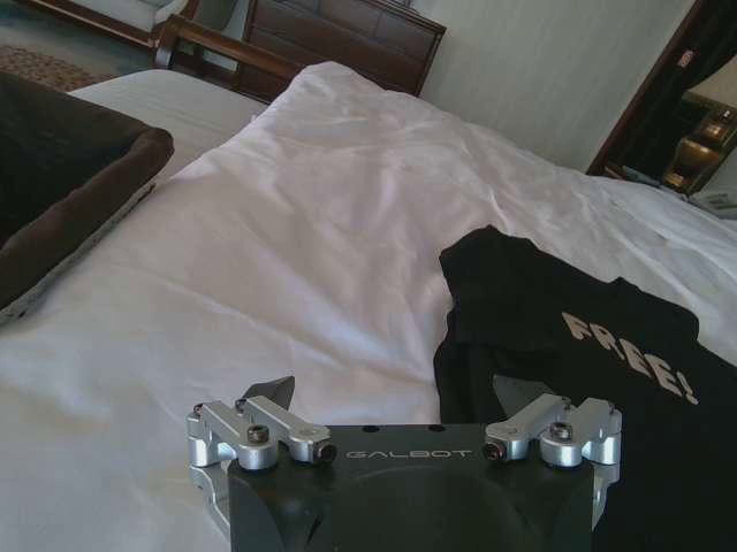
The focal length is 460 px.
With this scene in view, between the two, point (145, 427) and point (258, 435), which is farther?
point (145, 427)

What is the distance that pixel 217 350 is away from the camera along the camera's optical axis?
10.87 inches

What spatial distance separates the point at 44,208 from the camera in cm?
45.5

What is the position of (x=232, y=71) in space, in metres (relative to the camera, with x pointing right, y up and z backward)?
(-0.903, 1.375, -2.942)

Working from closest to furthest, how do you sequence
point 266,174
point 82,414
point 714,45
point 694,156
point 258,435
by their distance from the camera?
point 258,435
point 82,414
point 266,174
point 694,156
point 714,45

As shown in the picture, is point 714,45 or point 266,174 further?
point 714,45

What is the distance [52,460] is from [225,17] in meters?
3.181

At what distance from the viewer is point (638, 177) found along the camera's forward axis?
2227 mm

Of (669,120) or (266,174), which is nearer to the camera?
(266,174)

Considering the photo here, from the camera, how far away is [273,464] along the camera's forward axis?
0.125 m

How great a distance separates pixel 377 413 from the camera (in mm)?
303

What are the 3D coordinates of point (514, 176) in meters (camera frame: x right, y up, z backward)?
(0.341, 0.251, -1.073)

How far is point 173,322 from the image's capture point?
0.274 metres

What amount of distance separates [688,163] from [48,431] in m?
2.757

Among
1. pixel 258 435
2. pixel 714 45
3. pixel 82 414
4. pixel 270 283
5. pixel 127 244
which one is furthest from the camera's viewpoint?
pixel 714 45

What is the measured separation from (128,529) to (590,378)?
15.06 inches

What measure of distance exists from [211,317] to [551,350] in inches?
12.11

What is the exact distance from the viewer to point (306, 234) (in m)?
0.451

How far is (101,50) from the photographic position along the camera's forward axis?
2.637 meters

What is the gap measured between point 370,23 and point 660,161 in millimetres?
2283

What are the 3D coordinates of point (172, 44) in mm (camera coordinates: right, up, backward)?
(-624, 750, -1415)

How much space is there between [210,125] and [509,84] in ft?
8.858

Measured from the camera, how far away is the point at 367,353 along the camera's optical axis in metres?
0.346
